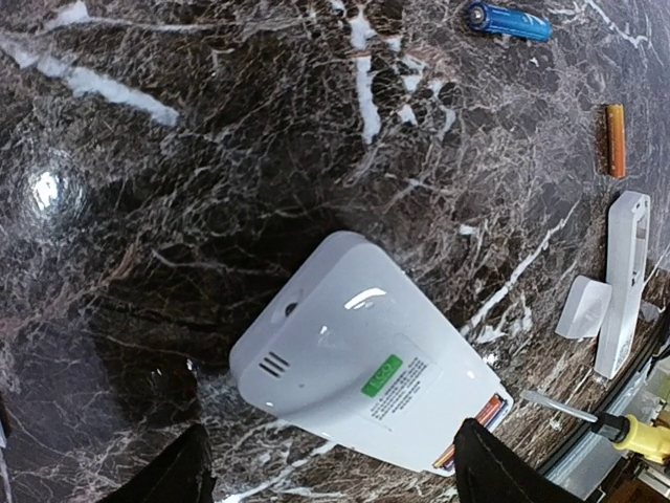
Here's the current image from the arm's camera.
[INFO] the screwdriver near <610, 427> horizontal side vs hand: right
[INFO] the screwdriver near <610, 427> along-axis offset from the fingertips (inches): 0.6
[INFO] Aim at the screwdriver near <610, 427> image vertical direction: down
